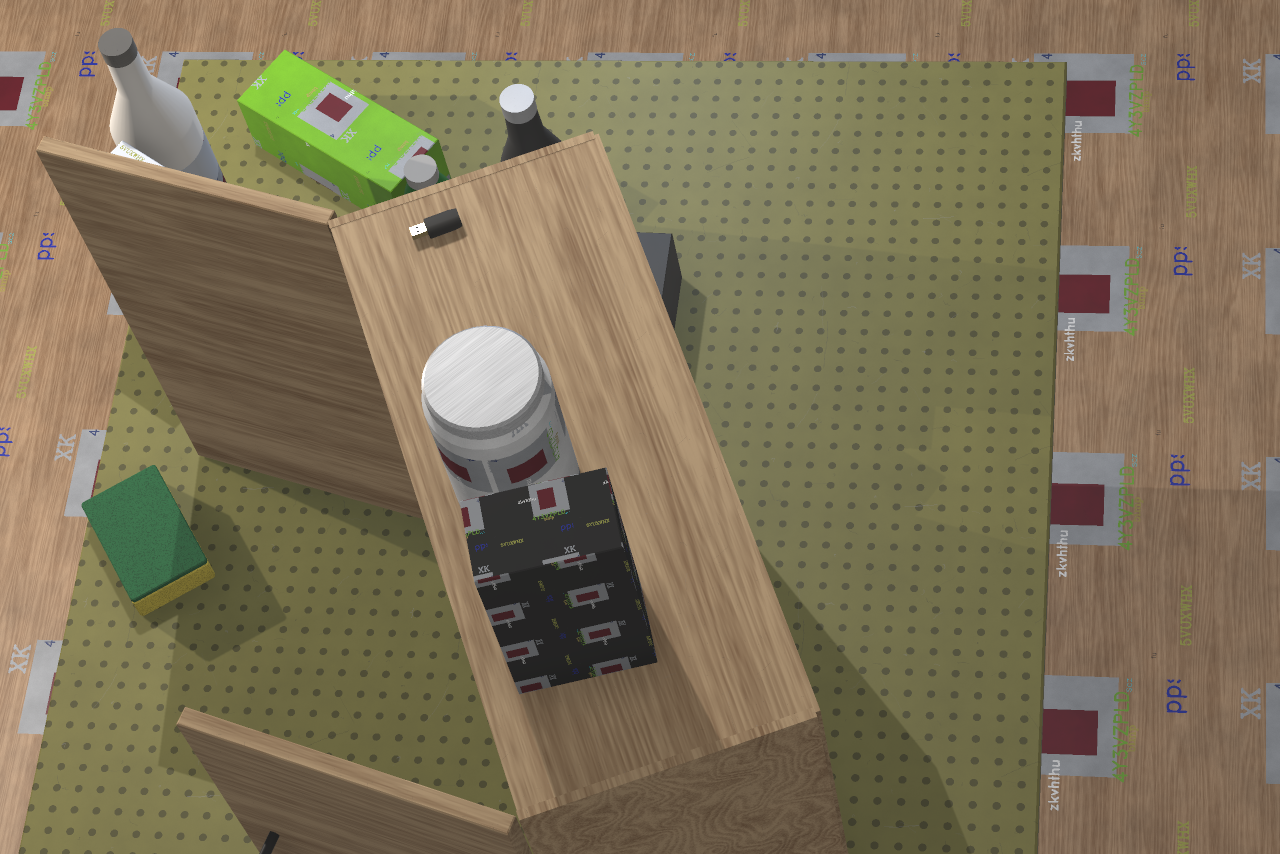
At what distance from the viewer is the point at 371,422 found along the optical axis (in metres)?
2.526

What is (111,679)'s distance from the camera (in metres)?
2.634

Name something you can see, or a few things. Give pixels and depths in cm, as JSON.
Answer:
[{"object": "sponge", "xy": [148, 540], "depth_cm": 265.8}, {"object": "box", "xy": [333, 132], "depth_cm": 279.8}]

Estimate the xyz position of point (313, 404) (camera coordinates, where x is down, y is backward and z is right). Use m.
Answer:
(-0.019, -2.538, -0.273)

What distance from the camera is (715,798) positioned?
2.057m

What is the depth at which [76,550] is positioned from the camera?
11.609 feet

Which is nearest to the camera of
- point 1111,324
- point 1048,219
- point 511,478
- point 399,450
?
point 511,478

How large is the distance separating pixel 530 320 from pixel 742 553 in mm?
248

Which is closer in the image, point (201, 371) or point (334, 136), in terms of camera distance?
point (201, 371)

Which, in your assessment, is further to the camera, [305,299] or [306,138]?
[306,138]

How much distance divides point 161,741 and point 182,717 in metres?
0.553

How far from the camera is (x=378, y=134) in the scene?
9.155ft

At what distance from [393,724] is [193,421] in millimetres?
328

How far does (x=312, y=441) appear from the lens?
8.554 feet

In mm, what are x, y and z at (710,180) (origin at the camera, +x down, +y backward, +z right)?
(-228, -2807, 65)

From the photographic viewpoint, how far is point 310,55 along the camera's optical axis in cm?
385.0

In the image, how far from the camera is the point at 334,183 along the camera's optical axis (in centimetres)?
283.6

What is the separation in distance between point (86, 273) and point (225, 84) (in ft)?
2.801
